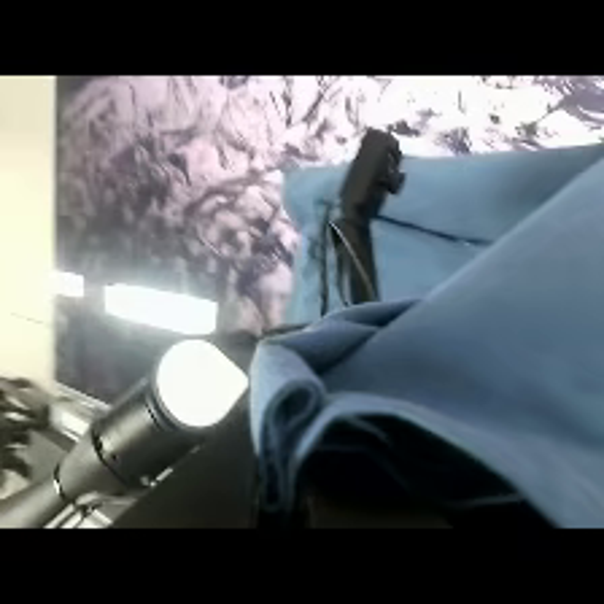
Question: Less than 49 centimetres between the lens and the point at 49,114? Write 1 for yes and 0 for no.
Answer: 0

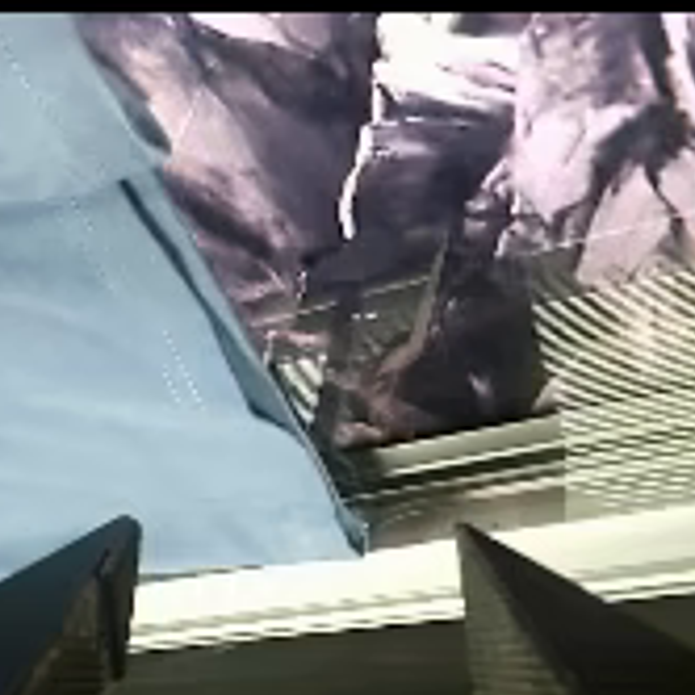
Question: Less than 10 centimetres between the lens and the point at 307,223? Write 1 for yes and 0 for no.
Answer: 0

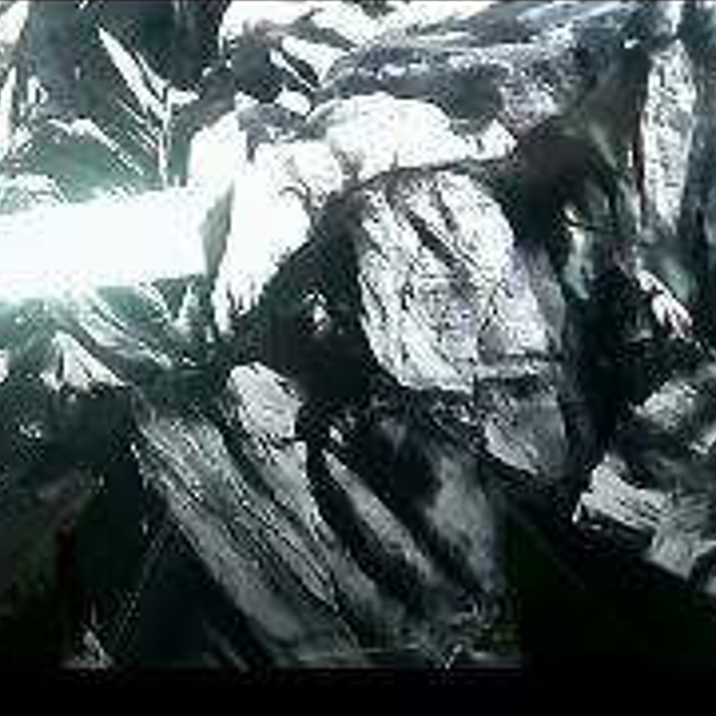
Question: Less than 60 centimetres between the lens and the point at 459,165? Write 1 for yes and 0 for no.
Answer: 1

